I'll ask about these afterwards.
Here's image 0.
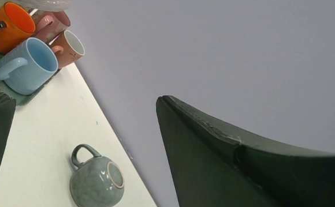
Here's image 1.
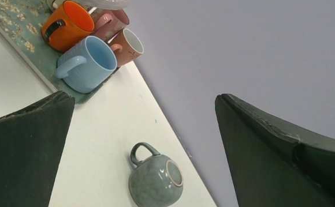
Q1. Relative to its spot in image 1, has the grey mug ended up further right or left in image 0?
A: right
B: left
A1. B

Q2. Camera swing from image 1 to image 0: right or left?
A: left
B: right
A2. B

